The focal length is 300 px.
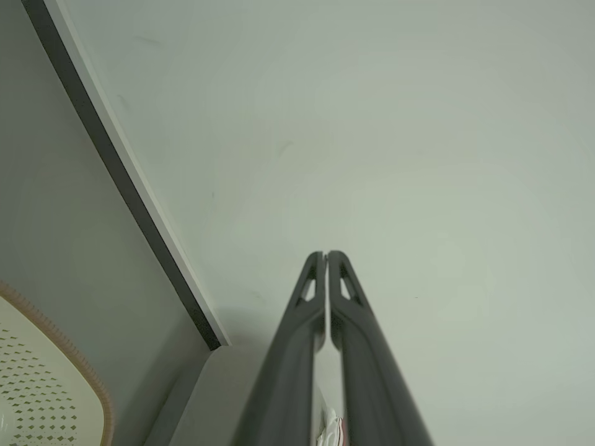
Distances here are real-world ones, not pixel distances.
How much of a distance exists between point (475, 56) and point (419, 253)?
1.231ft

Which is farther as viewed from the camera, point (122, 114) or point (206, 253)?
point (206, 253)

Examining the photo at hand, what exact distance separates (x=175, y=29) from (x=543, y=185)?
0.69 metres

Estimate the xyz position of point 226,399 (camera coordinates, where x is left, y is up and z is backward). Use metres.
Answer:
(0.141, -0.351, -0.590)

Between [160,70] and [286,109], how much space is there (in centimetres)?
22.2

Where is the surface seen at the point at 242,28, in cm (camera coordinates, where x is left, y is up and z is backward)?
(8.6, 30.4, -48.5)

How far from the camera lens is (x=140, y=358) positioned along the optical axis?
65.2 cm

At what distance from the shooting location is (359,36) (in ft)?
1.53

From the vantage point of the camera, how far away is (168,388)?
71.3 centimetres

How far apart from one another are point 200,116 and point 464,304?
70.4 centimetres

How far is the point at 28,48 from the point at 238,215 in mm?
440

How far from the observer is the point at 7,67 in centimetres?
47.5

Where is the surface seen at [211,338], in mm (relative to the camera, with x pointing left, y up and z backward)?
(244, -330, -865)

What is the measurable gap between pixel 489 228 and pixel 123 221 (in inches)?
30.05

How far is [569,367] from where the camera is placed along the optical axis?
2.414ft

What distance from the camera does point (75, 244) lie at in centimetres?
55.2

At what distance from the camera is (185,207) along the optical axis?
0.67 metres

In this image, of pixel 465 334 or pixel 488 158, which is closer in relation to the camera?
pixel 488 158

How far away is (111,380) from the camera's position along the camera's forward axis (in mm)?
574

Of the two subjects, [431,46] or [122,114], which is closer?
[431,46]

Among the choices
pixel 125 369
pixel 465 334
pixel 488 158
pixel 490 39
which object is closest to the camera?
pixel 490 39

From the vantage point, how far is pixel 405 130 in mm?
521

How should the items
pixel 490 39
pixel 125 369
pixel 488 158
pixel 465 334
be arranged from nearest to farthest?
pixel 490 39
pixel 488 158
pixel 125 369
pixel 465 334
